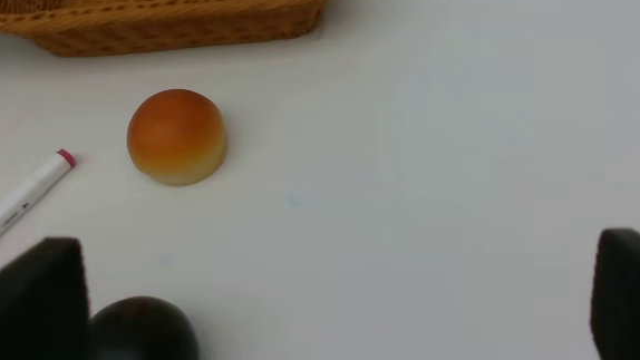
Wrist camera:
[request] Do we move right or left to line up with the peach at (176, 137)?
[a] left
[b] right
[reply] a
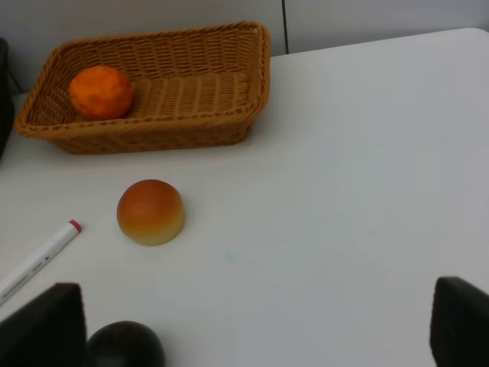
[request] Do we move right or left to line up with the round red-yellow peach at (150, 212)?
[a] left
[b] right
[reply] a
